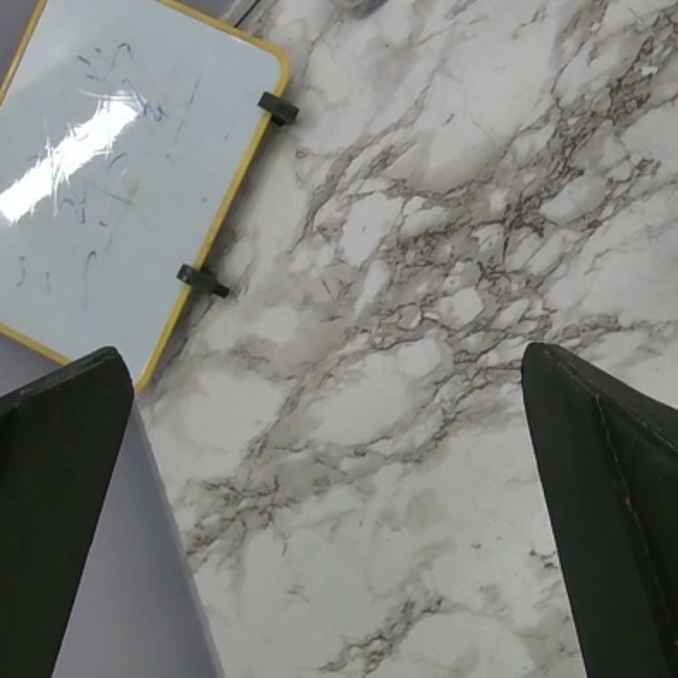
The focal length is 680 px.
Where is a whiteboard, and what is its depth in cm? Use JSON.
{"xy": [128, 123], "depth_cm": 53.3}
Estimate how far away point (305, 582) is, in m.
0.443
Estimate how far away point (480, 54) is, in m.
0.451
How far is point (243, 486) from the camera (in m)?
0.491
